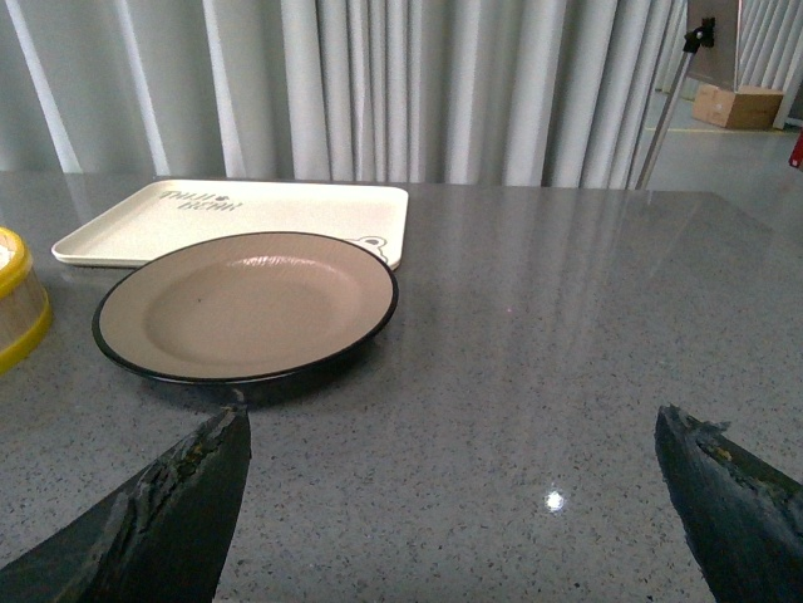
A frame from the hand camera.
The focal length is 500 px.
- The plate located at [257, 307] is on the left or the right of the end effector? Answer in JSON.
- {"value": "left"}
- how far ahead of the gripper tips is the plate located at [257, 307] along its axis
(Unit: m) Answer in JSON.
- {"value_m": 0.290}
